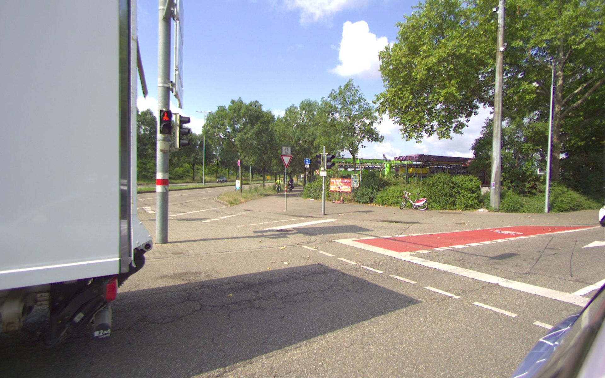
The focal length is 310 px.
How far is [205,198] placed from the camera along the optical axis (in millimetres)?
25974

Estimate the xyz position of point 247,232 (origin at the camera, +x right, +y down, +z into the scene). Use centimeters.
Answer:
(-160, 143, 988)

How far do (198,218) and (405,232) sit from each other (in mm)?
8707

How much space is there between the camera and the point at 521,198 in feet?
60.3

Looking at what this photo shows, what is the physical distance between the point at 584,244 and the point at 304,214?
35.8ft

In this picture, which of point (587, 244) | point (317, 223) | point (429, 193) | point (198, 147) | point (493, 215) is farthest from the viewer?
point (198, 147)

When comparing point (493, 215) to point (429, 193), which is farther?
point (429, 193)

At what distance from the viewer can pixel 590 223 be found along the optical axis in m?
14.5

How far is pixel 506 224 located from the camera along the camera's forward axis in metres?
13.5

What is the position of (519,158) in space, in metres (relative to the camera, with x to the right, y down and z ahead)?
(13.86, -1.64, 19.64)

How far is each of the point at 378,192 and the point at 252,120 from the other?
12.4 metres

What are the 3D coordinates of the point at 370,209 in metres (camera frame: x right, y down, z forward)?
(4.25, 1.40, 18.51)

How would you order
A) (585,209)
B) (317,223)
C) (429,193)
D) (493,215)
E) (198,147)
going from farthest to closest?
(198,147) → (585,209) → (429,193) → (493,215) → (317,223)

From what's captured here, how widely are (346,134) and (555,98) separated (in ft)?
45.7

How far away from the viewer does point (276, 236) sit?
30.1 feet

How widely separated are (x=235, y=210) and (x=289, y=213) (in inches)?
139

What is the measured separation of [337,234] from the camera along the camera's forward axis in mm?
9808

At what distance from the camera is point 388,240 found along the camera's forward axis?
8989 millimetres

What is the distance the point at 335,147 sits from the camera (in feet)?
68.0

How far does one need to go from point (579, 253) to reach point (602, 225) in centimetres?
905

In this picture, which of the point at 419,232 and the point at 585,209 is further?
the point at 585,209

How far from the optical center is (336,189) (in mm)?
24655

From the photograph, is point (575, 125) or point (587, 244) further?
point (575, 125)
